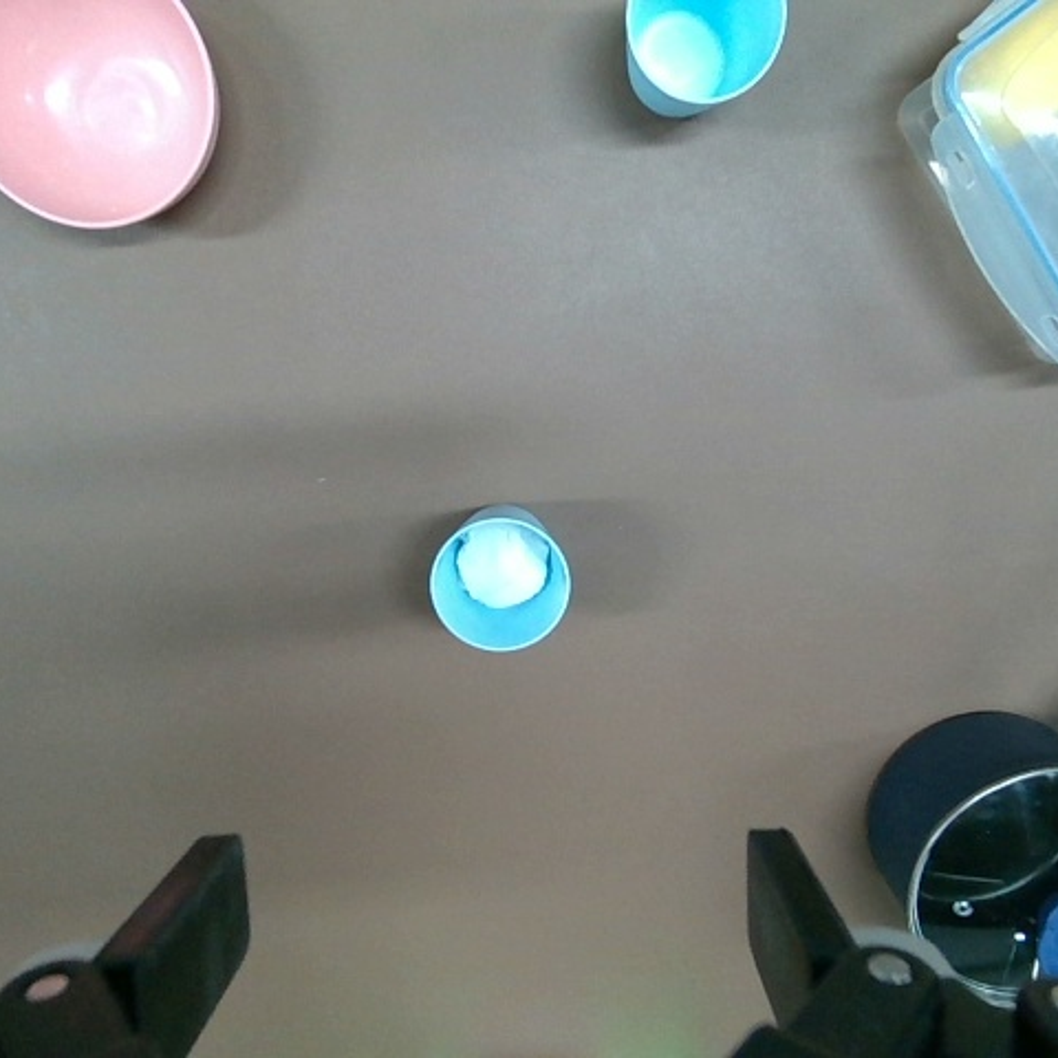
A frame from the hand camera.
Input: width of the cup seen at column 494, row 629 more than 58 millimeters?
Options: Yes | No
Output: Yes
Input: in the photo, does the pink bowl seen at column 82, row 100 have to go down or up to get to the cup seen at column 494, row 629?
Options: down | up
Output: down
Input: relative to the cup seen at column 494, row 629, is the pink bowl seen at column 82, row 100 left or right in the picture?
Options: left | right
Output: left
